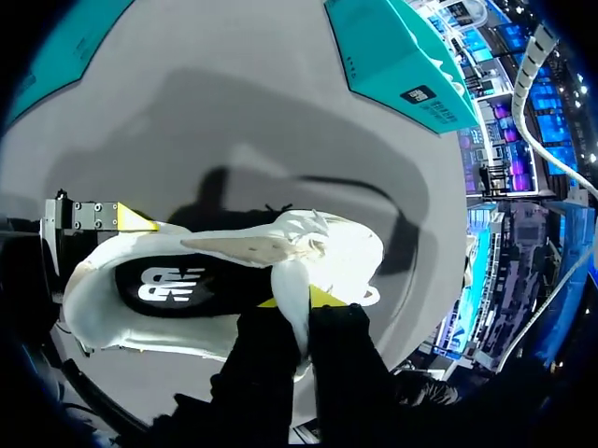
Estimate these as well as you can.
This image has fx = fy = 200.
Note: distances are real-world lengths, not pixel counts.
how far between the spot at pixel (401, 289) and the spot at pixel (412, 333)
approx. 17.8 cm

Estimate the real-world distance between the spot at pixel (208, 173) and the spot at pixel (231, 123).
approx. 5.9 cm

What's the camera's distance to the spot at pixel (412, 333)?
approx. 37.2 cm

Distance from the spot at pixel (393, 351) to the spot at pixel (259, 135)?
approx. 48.9 cm

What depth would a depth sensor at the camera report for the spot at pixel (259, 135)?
approx. 19.9 cm

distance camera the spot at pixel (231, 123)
approx. 18.4 cm

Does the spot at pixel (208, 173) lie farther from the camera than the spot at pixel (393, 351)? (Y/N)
N

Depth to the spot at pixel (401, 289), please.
approx. 32.8 cm

